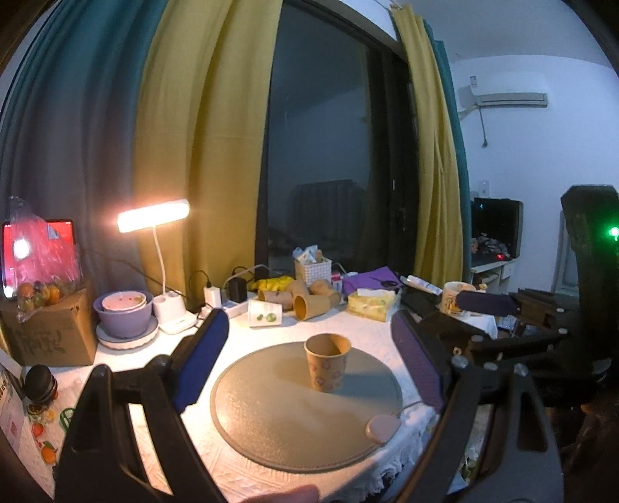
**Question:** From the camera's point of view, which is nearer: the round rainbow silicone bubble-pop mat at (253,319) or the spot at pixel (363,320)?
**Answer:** No round rainbow silicone bubble-pop mat in view.

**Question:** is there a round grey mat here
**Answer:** Yes.

